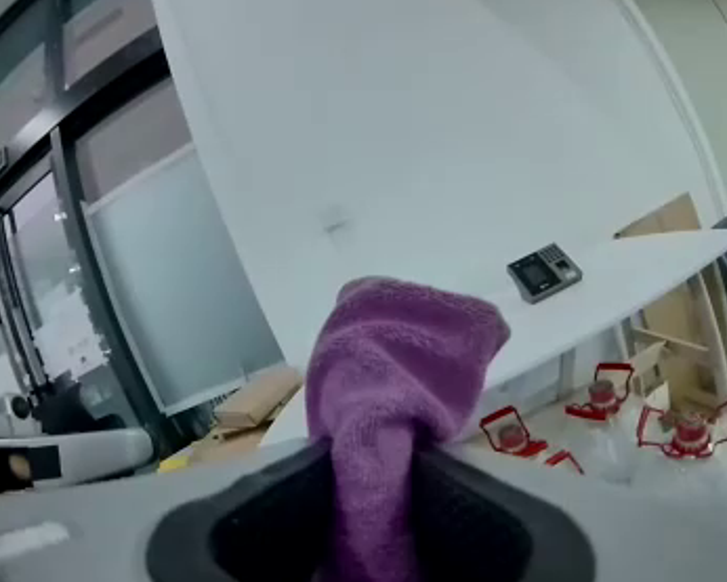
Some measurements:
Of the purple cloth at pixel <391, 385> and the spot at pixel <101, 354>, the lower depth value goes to the purple cloth at pixel <391, 385>.
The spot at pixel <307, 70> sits 113 centimeters from the camera.
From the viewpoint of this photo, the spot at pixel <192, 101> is 113 centimeters away.
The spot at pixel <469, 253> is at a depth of 119 centimeters.
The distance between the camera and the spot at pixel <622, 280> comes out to 59 centimeters.
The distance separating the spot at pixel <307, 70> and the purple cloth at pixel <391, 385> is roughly 141 centimeters.
